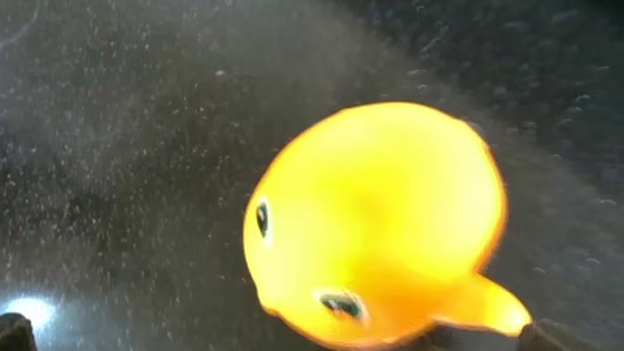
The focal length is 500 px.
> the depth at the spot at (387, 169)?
123 mm.
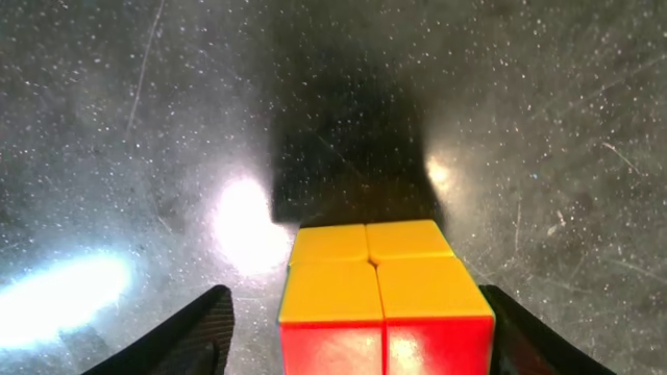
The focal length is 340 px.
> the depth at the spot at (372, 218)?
124 mm.
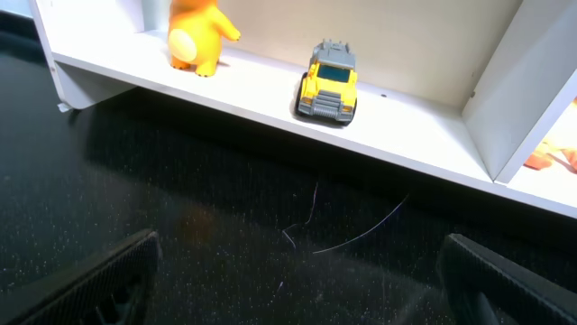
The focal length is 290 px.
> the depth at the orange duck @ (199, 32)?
343 mm.
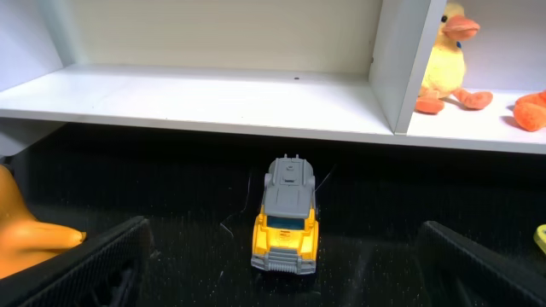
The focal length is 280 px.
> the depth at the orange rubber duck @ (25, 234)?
198 mm.
